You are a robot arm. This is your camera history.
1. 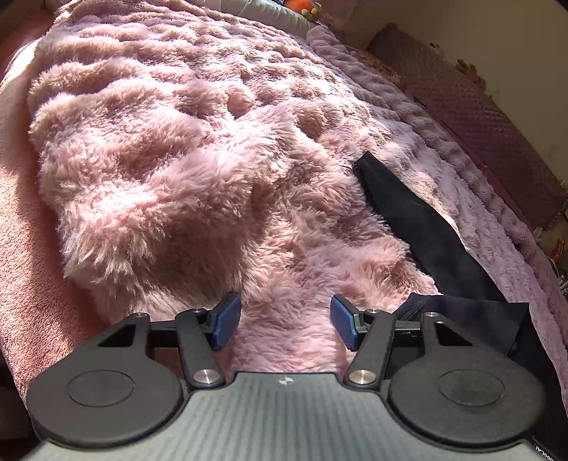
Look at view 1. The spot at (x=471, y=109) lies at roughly 140.0 cm from the camera.
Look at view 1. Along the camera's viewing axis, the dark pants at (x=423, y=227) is 28.9 cm out.
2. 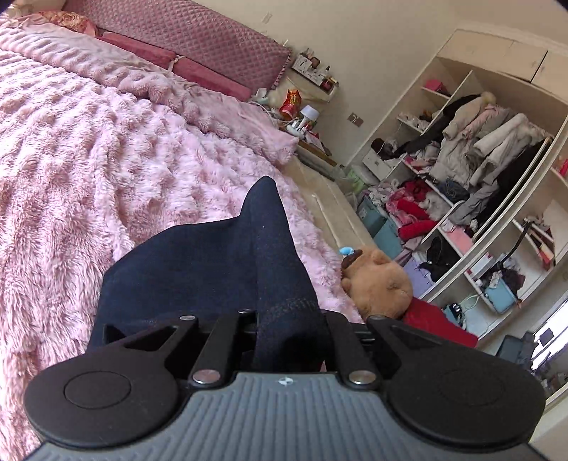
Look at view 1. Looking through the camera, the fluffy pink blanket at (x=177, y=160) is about 16.5 cm away.
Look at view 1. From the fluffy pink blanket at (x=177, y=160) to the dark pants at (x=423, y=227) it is 27.0 cm.
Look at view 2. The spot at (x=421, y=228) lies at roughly 176.5 cm from the camera.
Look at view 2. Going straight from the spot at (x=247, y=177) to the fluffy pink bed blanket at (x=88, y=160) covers 37.5 cm.
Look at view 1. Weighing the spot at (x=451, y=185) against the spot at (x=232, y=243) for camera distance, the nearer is the spot at (x=232, y=243).
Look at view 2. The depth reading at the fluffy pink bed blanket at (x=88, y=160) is 32.5 cm.
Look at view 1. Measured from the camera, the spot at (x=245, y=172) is 18.1 cm away.
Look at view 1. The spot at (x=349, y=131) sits 35.3 cm from the camera.
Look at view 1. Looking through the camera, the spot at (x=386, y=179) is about 31.9 cm away.
